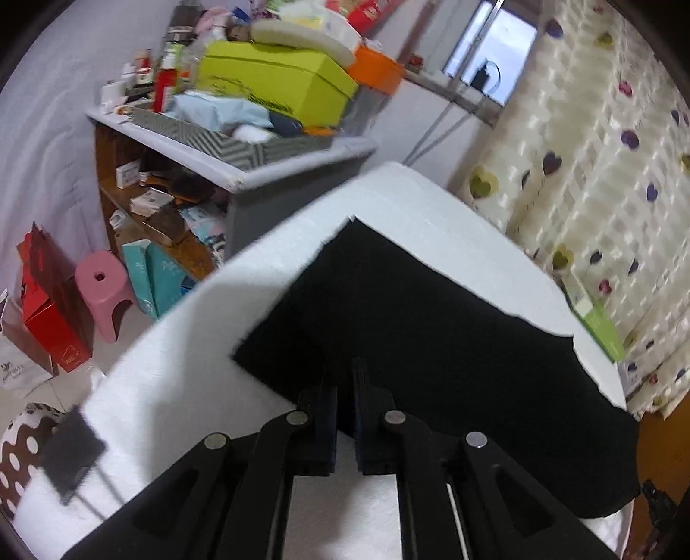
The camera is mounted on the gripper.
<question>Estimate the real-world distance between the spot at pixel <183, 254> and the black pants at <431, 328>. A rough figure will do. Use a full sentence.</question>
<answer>Measured in 3D, the distance from the spot at pixel <183, 254> to the black pants at <431, 328> is 472 millimetres.</answer>
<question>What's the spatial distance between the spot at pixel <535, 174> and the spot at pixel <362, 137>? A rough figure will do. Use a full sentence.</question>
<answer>The real-world distance between the spot at pixel <535, 174> and the spot at pixel <362, 137> is approximately 405 millimetres.</answer>
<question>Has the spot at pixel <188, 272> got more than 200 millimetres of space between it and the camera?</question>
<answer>Yes</answer>
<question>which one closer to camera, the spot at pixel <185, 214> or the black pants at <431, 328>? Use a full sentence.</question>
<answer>Comparing the spot at pixel <185, 214> and the black pants at <431, 328>, the smaller distance from the camera belongs to the black pants at <431, 328>.</answer>
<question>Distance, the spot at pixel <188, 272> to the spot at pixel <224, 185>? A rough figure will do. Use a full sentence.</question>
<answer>The estimated distance from the spot at pixel <224, 185> to the spot at pixel <188, 272> is 267 millimetres.</answer>
